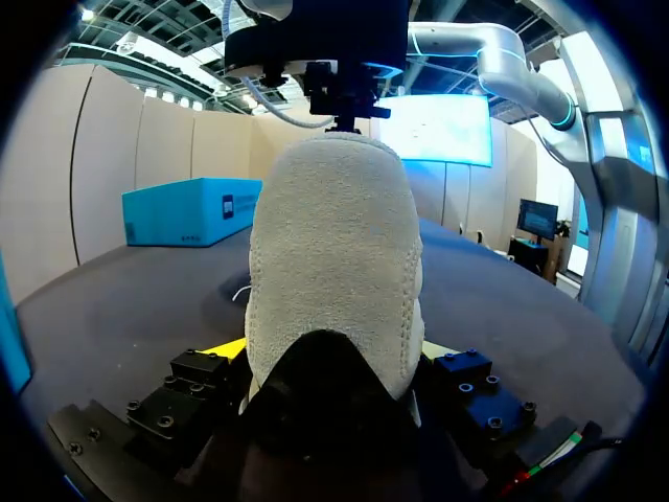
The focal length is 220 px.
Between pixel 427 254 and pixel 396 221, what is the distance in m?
0.354

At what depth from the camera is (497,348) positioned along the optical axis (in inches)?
5.26

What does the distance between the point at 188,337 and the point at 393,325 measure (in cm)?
16.2

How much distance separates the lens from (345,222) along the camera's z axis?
7.1 cm

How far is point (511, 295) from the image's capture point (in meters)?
0.220

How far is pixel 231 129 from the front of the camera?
6.966 feet

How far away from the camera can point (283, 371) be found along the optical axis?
0.064 m

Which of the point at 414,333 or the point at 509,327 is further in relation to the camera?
the point at 509,327

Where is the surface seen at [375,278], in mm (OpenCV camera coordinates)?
(14, 7, 71)

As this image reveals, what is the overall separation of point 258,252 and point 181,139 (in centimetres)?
253.5

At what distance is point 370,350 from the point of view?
0.229 feet

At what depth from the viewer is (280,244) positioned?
0.073 meters

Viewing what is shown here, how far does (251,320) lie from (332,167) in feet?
0.205

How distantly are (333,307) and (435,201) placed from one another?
2310 millimetres

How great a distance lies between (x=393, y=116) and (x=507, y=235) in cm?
182.1

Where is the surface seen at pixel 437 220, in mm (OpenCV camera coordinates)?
(1086, -376, 2085)

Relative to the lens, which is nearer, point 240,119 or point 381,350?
point 381,350

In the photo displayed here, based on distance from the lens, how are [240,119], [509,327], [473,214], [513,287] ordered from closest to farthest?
1. [509,327]
2. [513,287]
3. [473,214]
4. [240,119]

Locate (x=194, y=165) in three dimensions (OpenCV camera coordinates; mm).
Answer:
(-1517, -1002, 1950)

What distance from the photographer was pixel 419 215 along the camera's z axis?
7.051 ft

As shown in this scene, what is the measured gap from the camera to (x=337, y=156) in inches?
2.77

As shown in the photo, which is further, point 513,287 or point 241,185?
point 241,185

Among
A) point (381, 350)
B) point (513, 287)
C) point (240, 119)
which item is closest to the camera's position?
point (381, 350)
